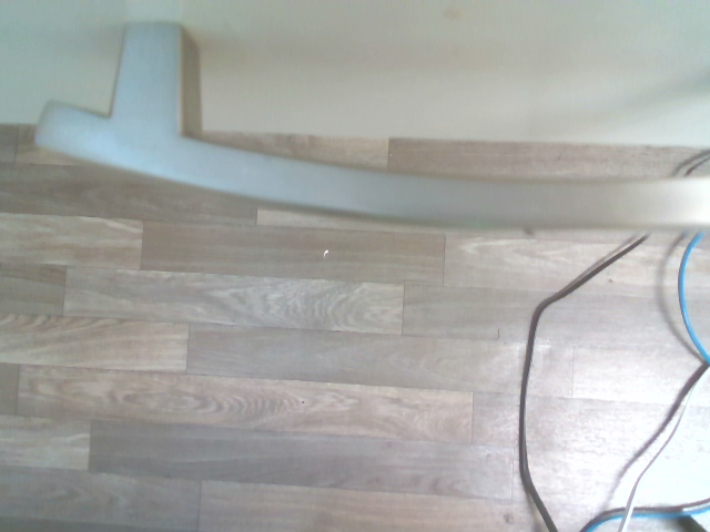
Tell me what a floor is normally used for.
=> Walking and standing on
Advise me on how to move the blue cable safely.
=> Lift it gently without yanking, and free it from the other cables first.
What depth would a depth sensor at the camera report for the spot at pixel (549, 351)?
=> 856 mm or so.
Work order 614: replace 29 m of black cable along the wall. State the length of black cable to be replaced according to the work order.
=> The work order calls for 29 m of black cable to be replaced.
Estimate depth: the spot at pixel (616, 463).
=> About 846 mm from the camera.
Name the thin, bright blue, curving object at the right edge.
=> A blue cable
Along the viewing direction, how far away is the grey plank floor seen at (277, 355)?
=> Approximately 874 mm.
